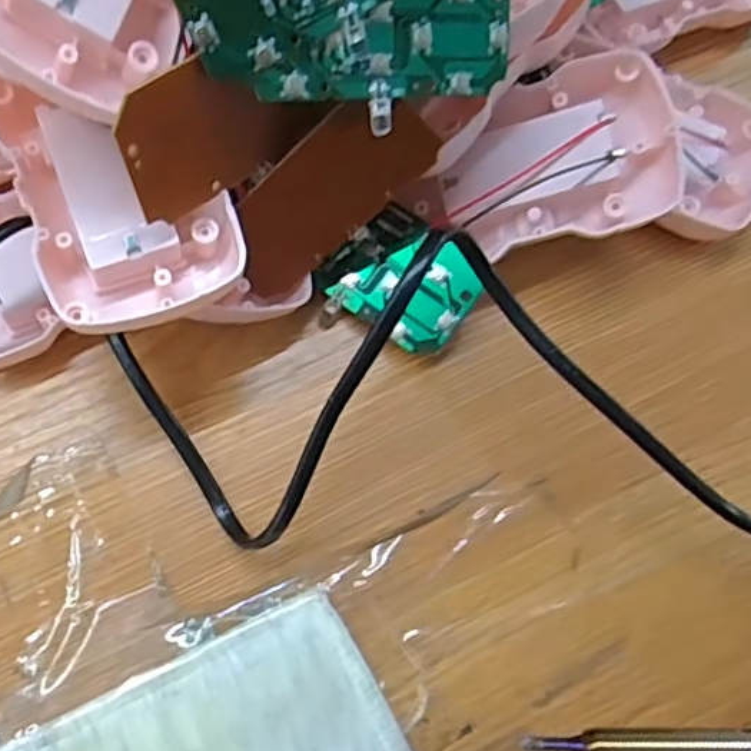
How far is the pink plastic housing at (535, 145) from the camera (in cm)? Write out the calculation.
Edges: (420, 192), (678, 129)
Real size: about 8.7 cm
Size in pixels = sqrt((678 - 420)^2 + (192 - 129)^2) = 266 px
Focal length: about 800 px
Depth = focal length * real size / size in pixels = 800 * 8.7 / 266 = 26.2 cm
